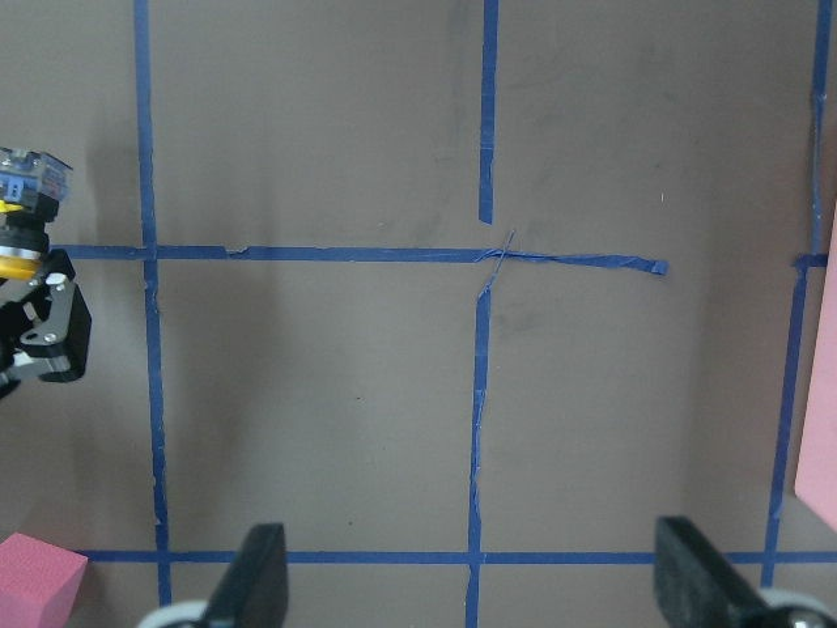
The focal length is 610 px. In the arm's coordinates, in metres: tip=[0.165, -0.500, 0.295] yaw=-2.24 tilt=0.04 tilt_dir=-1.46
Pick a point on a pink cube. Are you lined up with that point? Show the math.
Pink cube: at (42, 575)
Going straight down, the gripper lands at: (431, 362)
Gap right in the picture ≈ -0.286 m
Gap up in the picture ≈ -0.143 m
Picture right, in the arm's axes = (cos(yaw), sin(yaw)) = (cos(-2.24), sin(-2.24)) = (-0.620, -0.784)
Picture up, in the arm's axes = (-sin(yaw), cos(yaw)) = (0.784, -0.620)
Move = gap right × picture right + gap up × picture up = -0.286 × (-0.620, -0.784) + (-0.143) × (0.784, -0.620) = (0.065, 0.313) m
Target = tip + move = (0.165, -0.500) + (0.065, 0.313) = (0.230, -0.187) m
Length of the move = √(0.065² + 0.313²) = 0.320 m
Lined up (within 0.02 m)? 0.320 ≥ 0.02, so no
